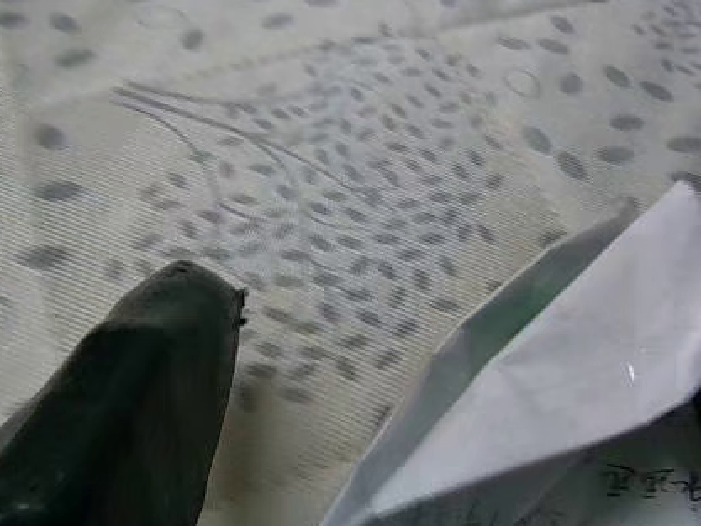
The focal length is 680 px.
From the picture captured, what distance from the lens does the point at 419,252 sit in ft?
0.423

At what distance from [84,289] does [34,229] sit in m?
0.018

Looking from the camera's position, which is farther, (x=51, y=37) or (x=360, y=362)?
(x=51, y=37)

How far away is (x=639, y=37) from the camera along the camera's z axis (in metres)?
0.169

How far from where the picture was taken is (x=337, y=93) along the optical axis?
0.154 m

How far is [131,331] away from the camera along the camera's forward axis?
0.238 ft

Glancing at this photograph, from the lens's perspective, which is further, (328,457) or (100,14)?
(100,14)

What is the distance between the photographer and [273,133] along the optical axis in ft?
0.478

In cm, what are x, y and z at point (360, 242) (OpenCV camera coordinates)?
(0.2, -0.4, 13.0)

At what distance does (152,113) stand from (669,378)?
11.7cm

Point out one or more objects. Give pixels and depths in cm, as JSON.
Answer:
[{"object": "crumpled paper", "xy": [607, 432], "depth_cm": 7.0}]

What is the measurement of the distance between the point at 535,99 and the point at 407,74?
0.030 metres

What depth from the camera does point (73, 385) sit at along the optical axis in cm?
6.6

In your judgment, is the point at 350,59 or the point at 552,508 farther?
the point at 350,59

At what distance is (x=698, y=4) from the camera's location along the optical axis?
180mm

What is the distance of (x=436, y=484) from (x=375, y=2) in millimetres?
134

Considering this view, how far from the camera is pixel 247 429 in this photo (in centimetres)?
10.9

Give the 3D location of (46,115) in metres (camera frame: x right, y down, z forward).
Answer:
(-0.062, -0.030, 0.147)
